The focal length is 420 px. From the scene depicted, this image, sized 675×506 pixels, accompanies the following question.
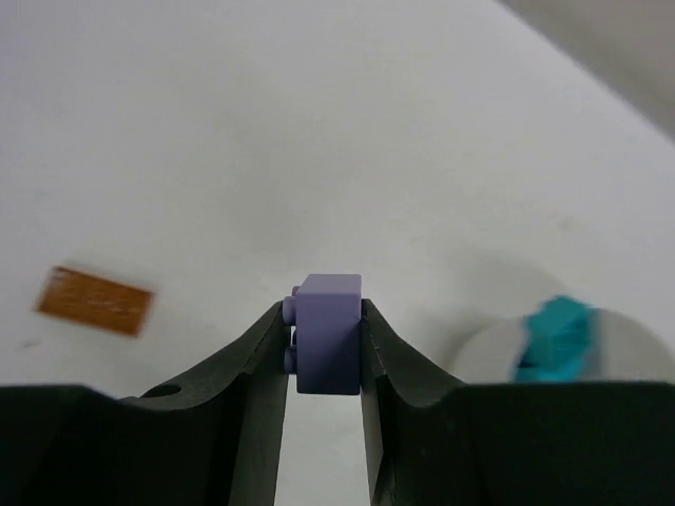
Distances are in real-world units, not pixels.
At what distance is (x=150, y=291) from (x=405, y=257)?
0.637 feet

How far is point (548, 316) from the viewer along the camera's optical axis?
231mm

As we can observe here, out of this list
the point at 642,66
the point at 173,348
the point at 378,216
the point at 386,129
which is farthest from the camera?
the point at 642,66

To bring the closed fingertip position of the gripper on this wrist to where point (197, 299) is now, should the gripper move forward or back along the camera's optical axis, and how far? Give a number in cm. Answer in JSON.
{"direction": "forward", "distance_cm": 14.5}

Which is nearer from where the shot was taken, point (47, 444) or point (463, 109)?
point (47, 444)

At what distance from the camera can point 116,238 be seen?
291 mm

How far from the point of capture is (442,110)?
1.270ft

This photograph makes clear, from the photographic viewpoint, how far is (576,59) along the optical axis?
455 millimetres

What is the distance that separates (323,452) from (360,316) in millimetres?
207

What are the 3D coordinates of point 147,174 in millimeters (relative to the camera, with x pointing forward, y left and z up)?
(307, 143, 60)

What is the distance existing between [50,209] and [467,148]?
0.34 m

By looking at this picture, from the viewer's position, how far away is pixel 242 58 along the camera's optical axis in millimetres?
349

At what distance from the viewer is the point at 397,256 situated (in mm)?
340

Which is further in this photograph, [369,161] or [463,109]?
[463,109]

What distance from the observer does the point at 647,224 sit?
1.362 ft

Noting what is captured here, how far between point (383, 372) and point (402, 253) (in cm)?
26.4

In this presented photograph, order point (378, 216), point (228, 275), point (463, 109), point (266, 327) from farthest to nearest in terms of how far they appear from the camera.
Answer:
point (463, 109)
point (378, 216)
point (228, 275)
point (266, 327)

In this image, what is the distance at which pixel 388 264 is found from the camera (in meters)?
0.34

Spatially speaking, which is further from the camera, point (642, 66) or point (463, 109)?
point (642, 66)

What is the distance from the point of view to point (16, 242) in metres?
0.28

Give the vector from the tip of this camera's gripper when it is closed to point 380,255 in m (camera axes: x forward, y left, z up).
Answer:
(0.187, -0.038, 0.019)

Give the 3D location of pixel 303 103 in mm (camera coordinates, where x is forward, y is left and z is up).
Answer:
(353, 31, 129)

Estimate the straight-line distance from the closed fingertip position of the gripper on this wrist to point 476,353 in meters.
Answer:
0.17

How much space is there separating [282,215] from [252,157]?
5.3 cm

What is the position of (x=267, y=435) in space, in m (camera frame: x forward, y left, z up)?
(0.094, 0.016, -0.041)

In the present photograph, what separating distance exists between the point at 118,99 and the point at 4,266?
5.65 inches

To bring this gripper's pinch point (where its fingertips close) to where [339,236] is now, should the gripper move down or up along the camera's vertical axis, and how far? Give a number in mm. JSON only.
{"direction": "up", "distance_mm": 35}
